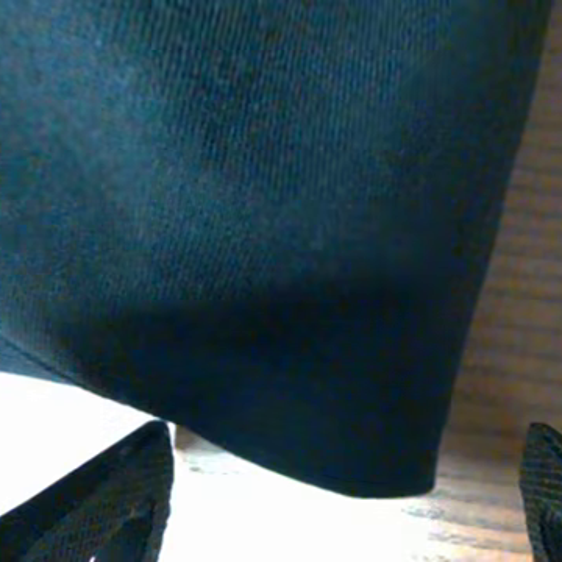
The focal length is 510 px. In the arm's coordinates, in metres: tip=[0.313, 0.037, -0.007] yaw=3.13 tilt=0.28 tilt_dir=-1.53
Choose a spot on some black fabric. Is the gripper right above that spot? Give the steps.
Black fabric: pixel (180, 184)
Where the gripper would land: (345, 457)
Gap right in the picture ~ -0.028 m
Gap up in the picture ~ 0.051 m
Picture right, in the arm's axes = (cos(yaw), sin(yaw)) = (cos(3.13), sin(3.13)) = (-1.000, 0.012)
Picture up, in the arm's axes = (-sin(yaw), cos(yaw)) = (-0.012, -1.000)
Move = gap right * picture right + gap up * picture up = -0.028 * (-1.000, 0.012) + 0.051 * (-0.012, -1.000) = (0.027, -0.051) m
Target = tip + move = (0.313, 0.037) + (0.027, -0.051) = (0.340, -0.014) m
Distance to move = sqrt(0.027**2 + (-0.051)**2) = 0.058 m
Lined up (within 0.02 m)? 0.058 >= 0.02, so no
